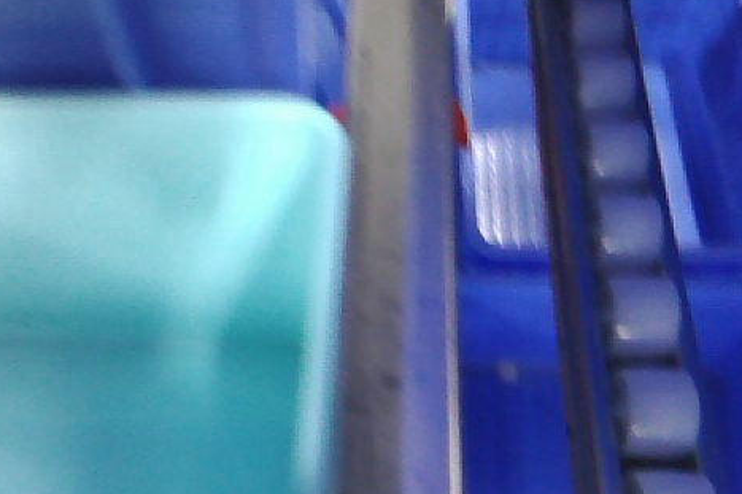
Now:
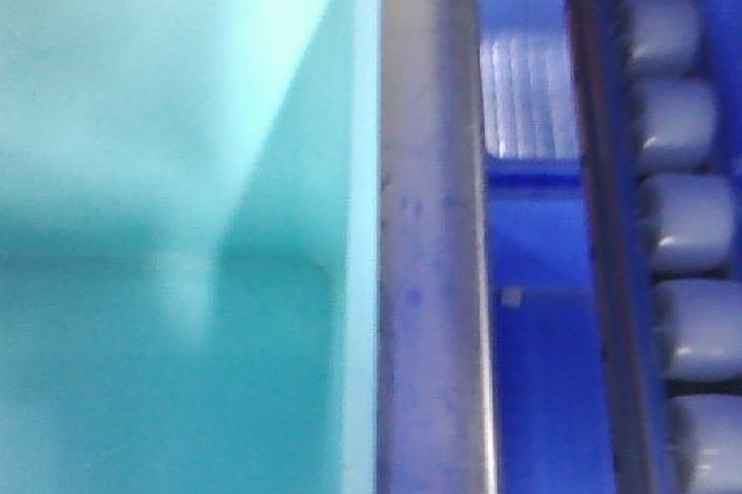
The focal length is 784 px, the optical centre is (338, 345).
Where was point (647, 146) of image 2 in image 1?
[604, 250]
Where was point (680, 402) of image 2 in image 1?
[634, 477]
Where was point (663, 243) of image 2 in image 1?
[617, 338]
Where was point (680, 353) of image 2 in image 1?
[634, 431]
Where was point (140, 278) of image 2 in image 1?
[157, 363]
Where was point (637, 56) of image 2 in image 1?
[596, 172]
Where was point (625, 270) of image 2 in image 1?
[586, 359]
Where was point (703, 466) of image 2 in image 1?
out of view
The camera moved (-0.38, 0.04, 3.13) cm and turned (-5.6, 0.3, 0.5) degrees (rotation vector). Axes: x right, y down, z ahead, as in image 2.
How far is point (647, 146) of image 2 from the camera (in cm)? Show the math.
In image 1: (604, 250)
Lens distortion: small
Without the rotation = (604, 250) rotated by (5.6, -0.3, -0.5) degrees = (603, 169)
Parallax in x = 603 - 647 = -44 px
Pixels from centre = 603 - 338 = 265 px
Depth = (focal length * move right - pixels from centre * move ahead) / parallax = (784 * (-0.38) - 265 * 3.13) / (-44) = (-297.92 - 829.45) / (-44) = -1127.37 / (-44) = 25.6 cm
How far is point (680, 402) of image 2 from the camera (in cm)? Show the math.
In image 1: (634, 477)
Lens distortion: small
Without the rotation = (634, 477) rotated by (5.6, -0.3, -0.5) degrees = (627, 397)
Parallax in x = 627 - 680 = -53 px
Pixels from centre = 627 - 338 = 289 px
Depth = (focal length * move right - pixels from centre * move ahead) / parallax = (784 * (-0.38) - 289 * 3.13) / (-53) = (-297.92 - 904.57) / (-53) = -1202.49 / (-53) = 22.7 cm
